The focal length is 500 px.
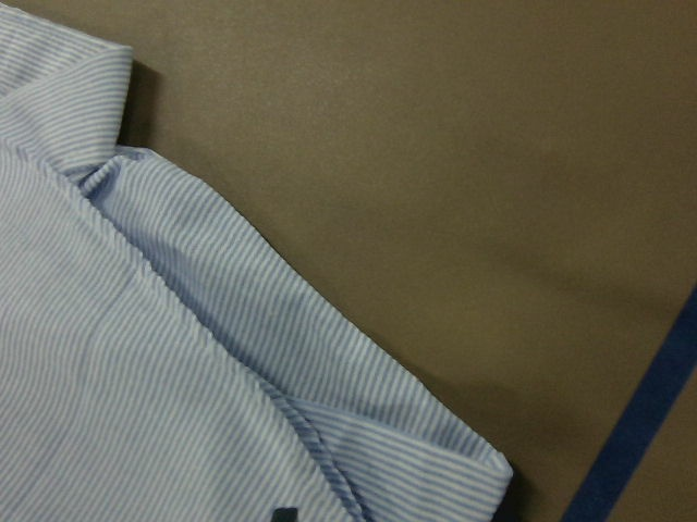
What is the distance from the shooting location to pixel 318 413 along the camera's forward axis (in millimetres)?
161

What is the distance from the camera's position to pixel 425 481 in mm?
146

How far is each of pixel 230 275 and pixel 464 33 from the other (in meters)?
0.114

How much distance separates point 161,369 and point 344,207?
0.082m

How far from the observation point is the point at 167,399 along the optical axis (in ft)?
0.545

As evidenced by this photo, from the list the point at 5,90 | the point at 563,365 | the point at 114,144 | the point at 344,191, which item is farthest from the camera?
the point at 5,90

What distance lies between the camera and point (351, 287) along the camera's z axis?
0.170 m

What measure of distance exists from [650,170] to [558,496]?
0.100 metres

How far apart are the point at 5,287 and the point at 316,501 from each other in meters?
0.139

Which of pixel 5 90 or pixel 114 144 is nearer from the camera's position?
pixel 114 144

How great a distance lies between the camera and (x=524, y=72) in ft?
0.530

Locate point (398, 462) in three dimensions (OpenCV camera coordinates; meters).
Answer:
(0.014, 0.060, 0.149)

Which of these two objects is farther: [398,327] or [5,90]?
[5,90]

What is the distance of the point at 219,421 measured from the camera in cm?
16.1

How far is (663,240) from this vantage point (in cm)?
14.5

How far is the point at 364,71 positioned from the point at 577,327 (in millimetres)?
110

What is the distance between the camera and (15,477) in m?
0.181

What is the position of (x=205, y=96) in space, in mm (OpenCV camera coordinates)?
(-56, -63, 194)

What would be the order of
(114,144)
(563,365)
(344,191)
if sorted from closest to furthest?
(563,365), (344,191), (114,144)

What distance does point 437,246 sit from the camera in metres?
0.164

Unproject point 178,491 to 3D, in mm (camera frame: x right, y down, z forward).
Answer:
(-56, 75, 163)

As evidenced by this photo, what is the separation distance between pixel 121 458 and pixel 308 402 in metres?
0.069

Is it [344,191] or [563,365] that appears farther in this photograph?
[344,191]
